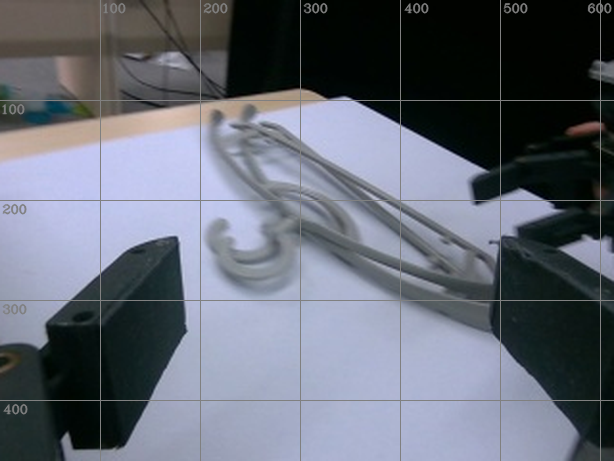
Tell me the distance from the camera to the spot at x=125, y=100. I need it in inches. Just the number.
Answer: 73.7
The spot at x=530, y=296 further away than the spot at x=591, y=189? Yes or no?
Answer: No
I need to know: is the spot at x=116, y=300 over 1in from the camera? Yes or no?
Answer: Yes
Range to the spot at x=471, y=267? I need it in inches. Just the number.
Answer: 15.5
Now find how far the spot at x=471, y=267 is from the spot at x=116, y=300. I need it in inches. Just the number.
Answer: 14.8
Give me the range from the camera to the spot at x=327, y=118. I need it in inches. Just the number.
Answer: 24.8
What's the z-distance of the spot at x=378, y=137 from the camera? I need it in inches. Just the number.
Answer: 24.2
